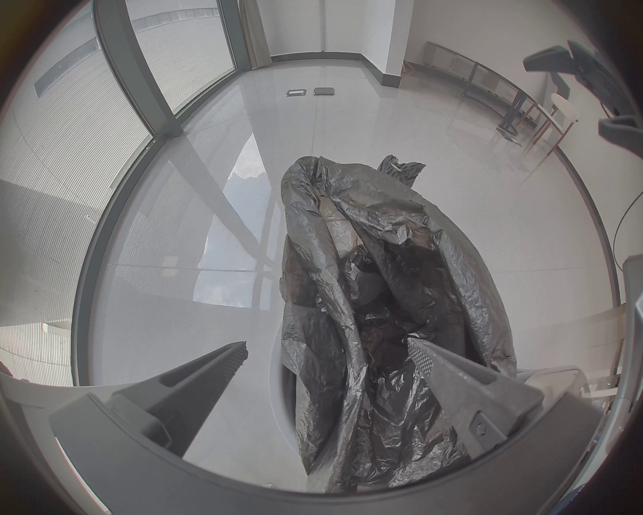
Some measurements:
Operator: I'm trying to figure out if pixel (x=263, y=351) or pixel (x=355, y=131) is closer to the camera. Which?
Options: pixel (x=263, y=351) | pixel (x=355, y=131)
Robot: pixel (x=263, y=351)
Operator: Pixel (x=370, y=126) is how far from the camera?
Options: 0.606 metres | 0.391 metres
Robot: 0.606 metres
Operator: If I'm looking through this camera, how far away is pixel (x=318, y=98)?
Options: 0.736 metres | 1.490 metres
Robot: 0.736 metres
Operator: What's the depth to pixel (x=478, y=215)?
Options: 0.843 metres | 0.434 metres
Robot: 0.434 metres
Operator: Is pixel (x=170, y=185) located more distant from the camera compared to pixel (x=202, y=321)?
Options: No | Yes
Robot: Yes
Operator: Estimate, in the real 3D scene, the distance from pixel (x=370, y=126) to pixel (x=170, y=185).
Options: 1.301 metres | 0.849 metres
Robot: 0.849 metres
